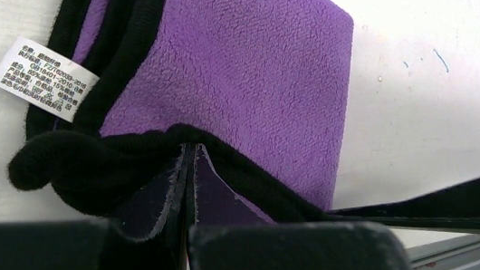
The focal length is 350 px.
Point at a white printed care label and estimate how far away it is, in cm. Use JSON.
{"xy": [33, 72], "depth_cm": 12.8}
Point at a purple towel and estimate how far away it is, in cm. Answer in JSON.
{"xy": [218, 51], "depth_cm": 15.3}
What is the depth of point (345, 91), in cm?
19.2
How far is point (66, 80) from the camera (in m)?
0.130
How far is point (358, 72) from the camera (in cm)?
22.4
